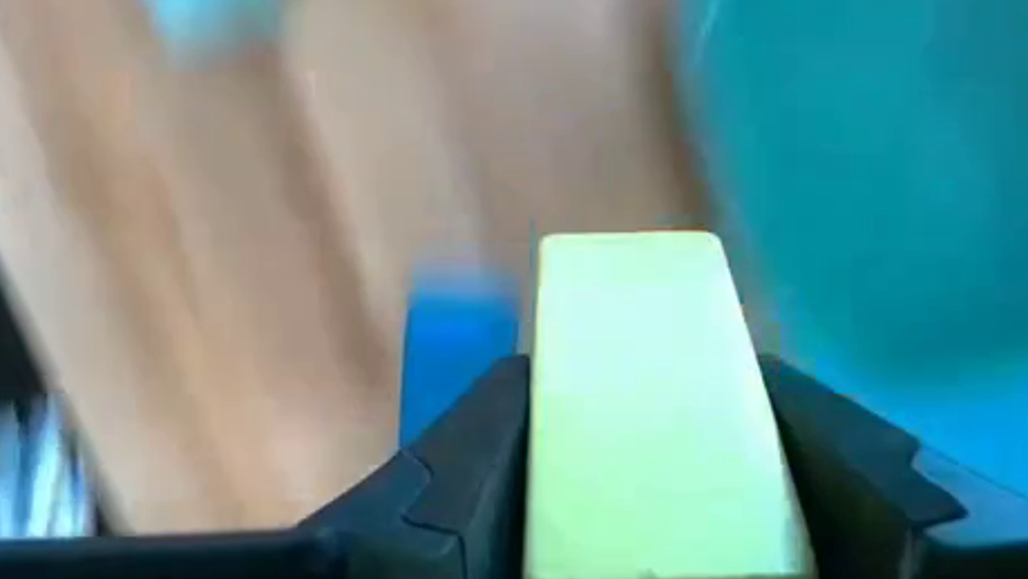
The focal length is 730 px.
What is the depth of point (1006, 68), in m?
0.20
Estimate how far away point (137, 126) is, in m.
0.20
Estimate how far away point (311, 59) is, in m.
0.19
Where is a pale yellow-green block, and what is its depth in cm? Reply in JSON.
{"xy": [667, 539], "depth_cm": 7.2}
